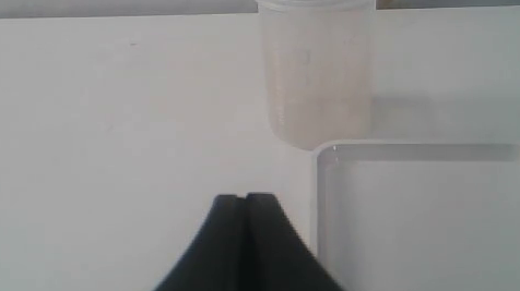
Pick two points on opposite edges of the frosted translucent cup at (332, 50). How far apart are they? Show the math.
Actual size: about 8.3 cm
Opposite edges: (264, 60), (370, 46)
Size in the image = sqrt((370 - 264)^2 + (60 - 46)^2) = 107 px
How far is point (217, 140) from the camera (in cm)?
47.4
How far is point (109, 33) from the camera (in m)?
0.711
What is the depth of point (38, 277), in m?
0.357
